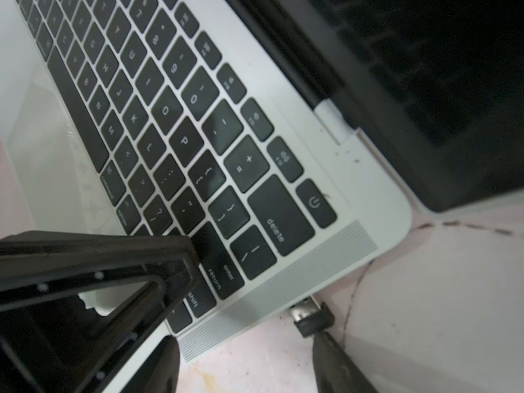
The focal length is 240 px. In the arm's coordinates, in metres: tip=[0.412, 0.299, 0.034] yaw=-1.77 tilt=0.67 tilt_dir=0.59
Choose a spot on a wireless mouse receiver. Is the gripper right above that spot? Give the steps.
Wireless mouse receiver: pixel (312, 315)
Spot straight below the gripper: (264, 328)
Error right in the picture: about 0.024 m
Error up in the picture: about 0.013 m
Picture right, in the arm's axes = (cos(yaw), sin(yaw)) = (cos(-1.77), sin(-1.77)) = (-0.198, -0.980)
Picture up, in the arm's axes = (-sin(yaw), cos(yaw)) = (0.980, -0.198)
Move = error right * picture right + error up * picture up = 0.024 * (-0.198, -0.980) + 0.013 * (0.980, -0.198) = (0.008, -0.026) m
Goal = tip + move = (0.412, 0.299) + (0.008, -0.026) = (0.420, 0.273) m
Length of the move = sqrt(0.008^2 + (-0.026)^2) = 0.027 m
Lined up (within 0.02 m)? 0.027 >= 0.02, so no
